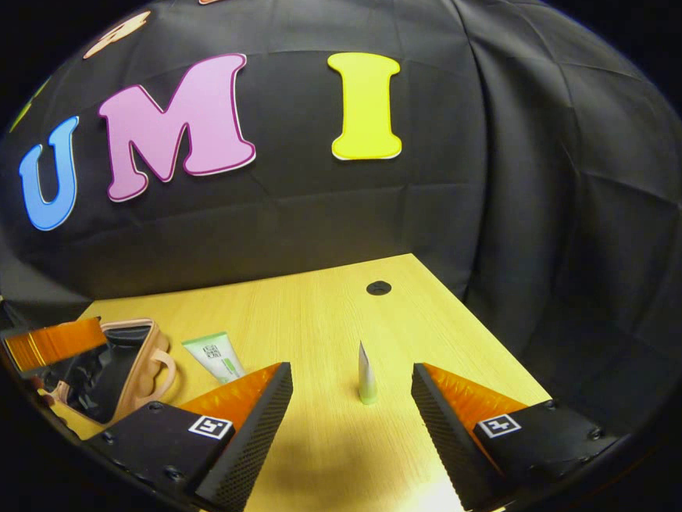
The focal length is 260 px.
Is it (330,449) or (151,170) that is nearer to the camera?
(330,449)

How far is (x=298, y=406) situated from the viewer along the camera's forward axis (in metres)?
0.284

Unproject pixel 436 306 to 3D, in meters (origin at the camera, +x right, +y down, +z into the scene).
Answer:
(0.185, 0.111, 0.454)

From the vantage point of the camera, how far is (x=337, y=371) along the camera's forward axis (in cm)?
34.2

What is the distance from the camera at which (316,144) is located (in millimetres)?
474

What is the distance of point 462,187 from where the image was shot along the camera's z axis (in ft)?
1.980

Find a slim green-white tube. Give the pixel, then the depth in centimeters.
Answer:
[366,377], 24.1 centimeters

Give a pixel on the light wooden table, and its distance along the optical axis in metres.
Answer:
(312, 314), 0.487 metres

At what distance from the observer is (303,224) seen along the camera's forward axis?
22.23 inches

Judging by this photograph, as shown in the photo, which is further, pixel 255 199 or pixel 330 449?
pixel 255 199

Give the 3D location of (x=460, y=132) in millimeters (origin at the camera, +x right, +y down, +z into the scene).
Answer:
(307, -364, 525)

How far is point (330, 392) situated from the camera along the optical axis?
0.305 metres

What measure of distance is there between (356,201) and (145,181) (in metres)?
0.489

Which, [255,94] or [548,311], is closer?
[255,94]

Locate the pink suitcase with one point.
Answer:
[128,365]

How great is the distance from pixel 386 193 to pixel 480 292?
492 mm

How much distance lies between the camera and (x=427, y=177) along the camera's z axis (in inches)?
22.42

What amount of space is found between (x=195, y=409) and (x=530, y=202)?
2.478 feet

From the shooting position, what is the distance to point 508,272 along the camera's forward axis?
0.622m

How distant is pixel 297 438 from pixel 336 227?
0.489 meters
